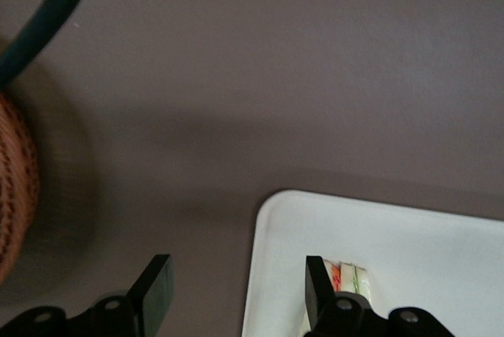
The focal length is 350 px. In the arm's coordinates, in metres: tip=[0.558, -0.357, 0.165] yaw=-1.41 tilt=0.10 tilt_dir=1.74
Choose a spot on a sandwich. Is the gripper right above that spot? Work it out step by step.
Sandwich: at (350, 277)
Going straight down, the gripper lands at: (269, 183)
Error right in the image ≈ 0.077 m
Error up in the image ≈ -0.089 m
Image right, in the arm's axes = (cos(yaw), sin(yaw)) = (cos(-1.41), sin(-1.41)) = (0.160, -0.987)
Image up, in the arm's axes = (-sin(yaw), cos(yaw)) = (0.987, 0.160)
Move = error right × image right + error up × image up = 0.077 × (0.160, -0.987) + (-0.089) × (0.987, 0.160) = (-0.076, -0.090) m
Goal = tip + move = (0.558, -0.357) + (-0.076, -0.090) = (0.482, -0.447) m
Distance to move = √((-0.076)² + (-0.090)²) = 0.118 m
Lined up (within 0.02 m)? 0.118 ≥ 0.02, so no
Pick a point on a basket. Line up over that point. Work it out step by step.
Basket: at (3, 196)
Going straight down, the gripper lands at: (269, 183)
Error right in the image ≈ -0.221 m
Error up in the image ≈ 0.000 m
Image right, in the arm's axes = (cos(yaw), sin(yaw)) = (cos(-1.41), sin(-1.41)) = (0.160, -0.987)
Image up, in the arm's axes = (-sin(yaw), cos(yaw)) = (0.987, 0.160)
Move = error right × image right + error up × image up = -0.221 × (0.160, -0.987) + 0.000 × (0.987, 0.160) = (-0.035, 0.218) m
Goal = tip + move = (0.558, -0.357) + (-0.035, 0.218) = (0.523, -0.139) m
Distance to move = √((-0.035)² + 0.218²) = 0.221 m
Lined up already (within 0.02 m)? 0.221 ≥ 0.02, so no
